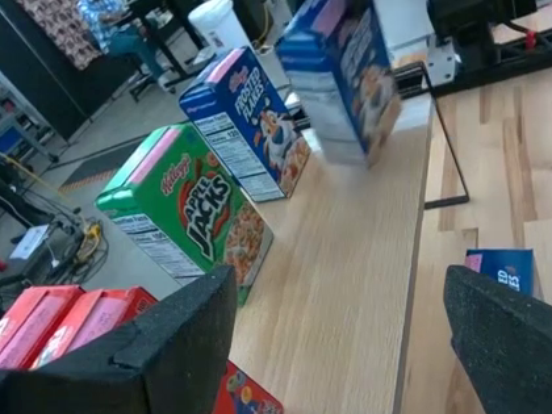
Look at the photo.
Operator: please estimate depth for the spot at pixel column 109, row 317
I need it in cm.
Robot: 17.8
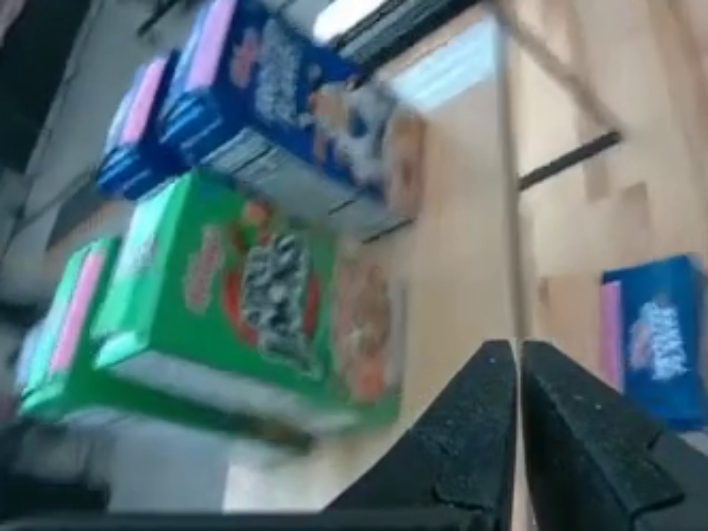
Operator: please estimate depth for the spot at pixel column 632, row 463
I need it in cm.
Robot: 6.4
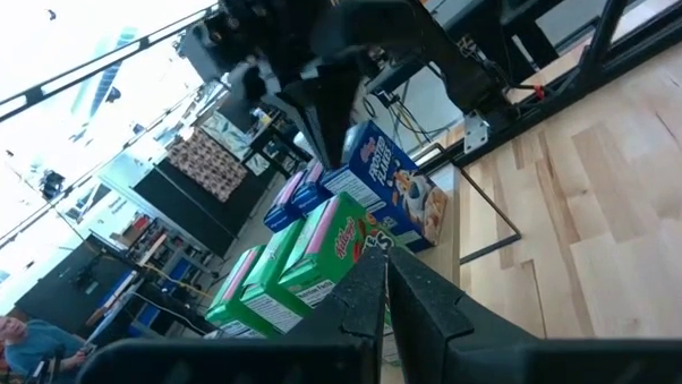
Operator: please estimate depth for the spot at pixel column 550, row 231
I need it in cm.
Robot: 44.2
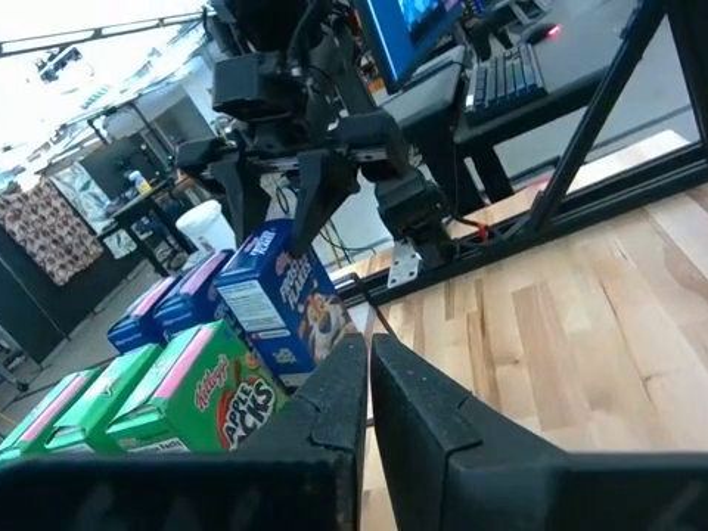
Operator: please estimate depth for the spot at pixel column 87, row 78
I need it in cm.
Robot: 478.1
